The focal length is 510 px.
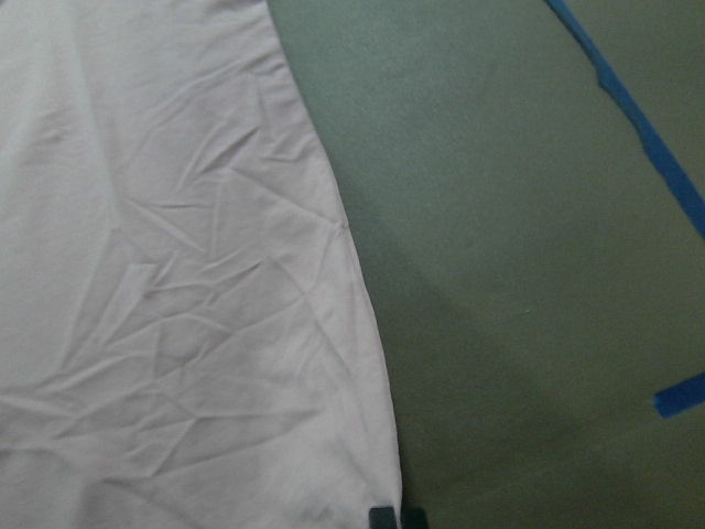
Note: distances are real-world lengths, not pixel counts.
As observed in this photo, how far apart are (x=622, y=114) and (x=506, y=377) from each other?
5.50 inches

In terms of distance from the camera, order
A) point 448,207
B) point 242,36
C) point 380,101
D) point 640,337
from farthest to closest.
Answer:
1. point 242,36
2. point 380,101
3. point 448,207
4. point 640,337

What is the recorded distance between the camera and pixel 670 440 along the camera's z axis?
0.663 feet

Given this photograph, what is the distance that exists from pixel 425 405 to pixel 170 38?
0.249 meters

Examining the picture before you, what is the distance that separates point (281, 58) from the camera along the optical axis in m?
0.283

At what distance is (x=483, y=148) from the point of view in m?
0.251

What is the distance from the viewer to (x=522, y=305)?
226mm

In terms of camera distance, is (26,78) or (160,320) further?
(26,78)

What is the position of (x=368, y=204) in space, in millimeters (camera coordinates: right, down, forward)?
(7, -29, 251)

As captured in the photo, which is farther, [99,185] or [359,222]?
[99,185]

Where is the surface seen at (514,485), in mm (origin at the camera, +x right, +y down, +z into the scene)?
(65, 90, 206)

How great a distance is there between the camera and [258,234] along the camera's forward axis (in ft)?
0.832

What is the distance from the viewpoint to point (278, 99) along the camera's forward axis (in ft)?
0.904

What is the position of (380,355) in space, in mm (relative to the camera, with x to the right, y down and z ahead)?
(12, 41, 224)

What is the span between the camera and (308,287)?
241mm

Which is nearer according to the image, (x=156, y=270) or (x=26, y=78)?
(x=156, y=270)

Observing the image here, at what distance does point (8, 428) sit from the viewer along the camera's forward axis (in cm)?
24.3

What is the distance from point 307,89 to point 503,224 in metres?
0.127

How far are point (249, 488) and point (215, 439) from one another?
0.026m

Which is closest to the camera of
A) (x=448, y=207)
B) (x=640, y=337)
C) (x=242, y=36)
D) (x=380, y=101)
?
(x=640, y=337)

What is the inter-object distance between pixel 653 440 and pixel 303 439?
0.143 m

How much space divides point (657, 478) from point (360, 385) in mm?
122

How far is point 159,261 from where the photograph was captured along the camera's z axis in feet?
0.843
